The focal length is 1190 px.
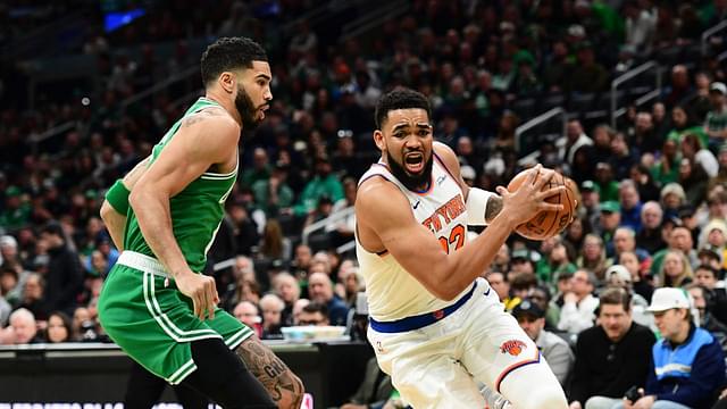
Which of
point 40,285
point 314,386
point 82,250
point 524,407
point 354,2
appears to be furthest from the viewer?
point 354,2

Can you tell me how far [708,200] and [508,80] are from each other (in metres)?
5.77

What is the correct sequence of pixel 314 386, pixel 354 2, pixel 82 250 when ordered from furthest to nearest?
pixel 354 2, pixel 82 250, pixel 314 386

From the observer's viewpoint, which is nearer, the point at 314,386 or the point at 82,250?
the point at 314,386

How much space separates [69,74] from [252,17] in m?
4.42

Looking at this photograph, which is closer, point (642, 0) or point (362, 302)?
point (362, 302)

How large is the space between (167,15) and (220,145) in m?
21.2

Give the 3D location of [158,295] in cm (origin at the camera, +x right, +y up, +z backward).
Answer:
(-89, -40, -516)

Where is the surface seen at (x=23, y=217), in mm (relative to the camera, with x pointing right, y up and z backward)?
(-5644, -217, -19703)

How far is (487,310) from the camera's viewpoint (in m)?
5.68

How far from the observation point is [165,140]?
5.28 metres

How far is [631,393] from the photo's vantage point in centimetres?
876

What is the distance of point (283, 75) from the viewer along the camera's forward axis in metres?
21.2

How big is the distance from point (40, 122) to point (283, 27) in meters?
5.39

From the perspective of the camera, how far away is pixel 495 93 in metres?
17.3

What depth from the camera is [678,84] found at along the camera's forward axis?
50.5ft

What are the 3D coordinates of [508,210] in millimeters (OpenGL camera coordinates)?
(608, -26, -4984)

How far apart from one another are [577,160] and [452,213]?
9.15 m

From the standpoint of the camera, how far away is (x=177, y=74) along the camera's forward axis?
78.4 feet

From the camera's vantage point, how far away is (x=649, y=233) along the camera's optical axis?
12477 mm

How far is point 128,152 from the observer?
69.7 ft

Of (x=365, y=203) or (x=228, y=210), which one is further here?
(x=228, y=210)

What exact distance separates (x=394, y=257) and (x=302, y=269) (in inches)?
345
